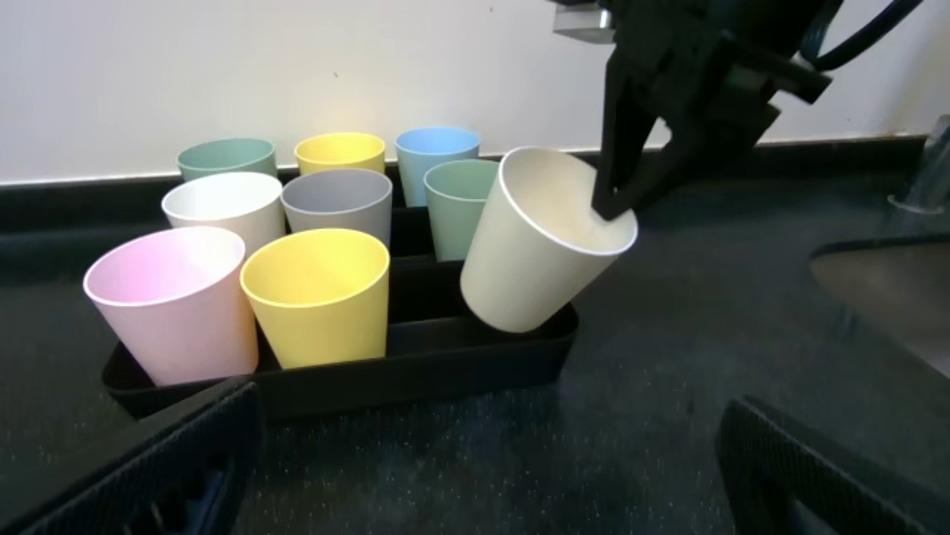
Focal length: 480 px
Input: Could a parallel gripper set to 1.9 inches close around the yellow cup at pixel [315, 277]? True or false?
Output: false
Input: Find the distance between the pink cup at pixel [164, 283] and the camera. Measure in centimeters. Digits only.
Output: 27.4
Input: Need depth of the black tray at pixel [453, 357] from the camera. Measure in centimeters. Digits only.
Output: 26.9
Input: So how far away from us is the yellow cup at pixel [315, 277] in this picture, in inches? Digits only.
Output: 11.5
